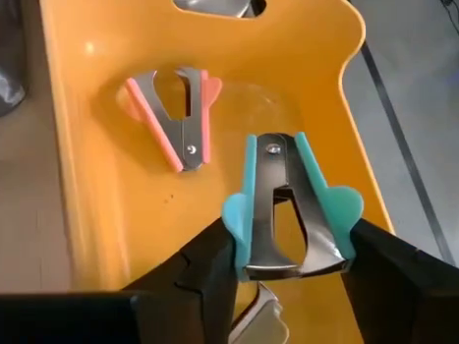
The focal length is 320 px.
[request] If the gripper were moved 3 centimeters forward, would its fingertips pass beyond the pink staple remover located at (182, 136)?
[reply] nope
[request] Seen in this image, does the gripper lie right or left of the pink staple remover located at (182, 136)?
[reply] right
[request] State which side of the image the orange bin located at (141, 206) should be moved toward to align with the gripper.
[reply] right
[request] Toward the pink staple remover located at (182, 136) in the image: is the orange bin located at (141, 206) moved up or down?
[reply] up
